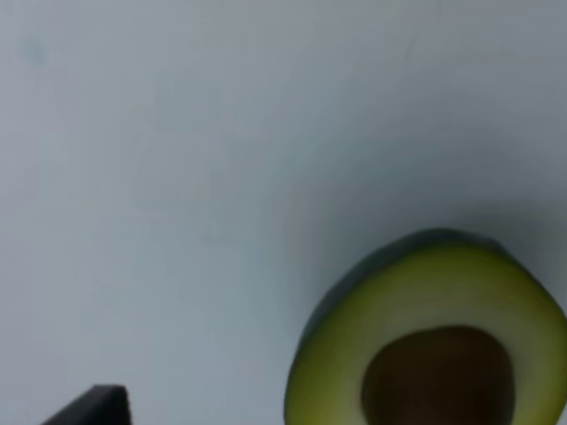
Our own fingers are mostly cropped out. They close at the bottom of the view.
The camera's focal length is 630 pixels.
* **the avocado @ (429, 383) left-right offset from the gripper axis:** Right 1.8 centimeters
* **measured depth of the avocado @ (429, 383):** 13.8 centimeters
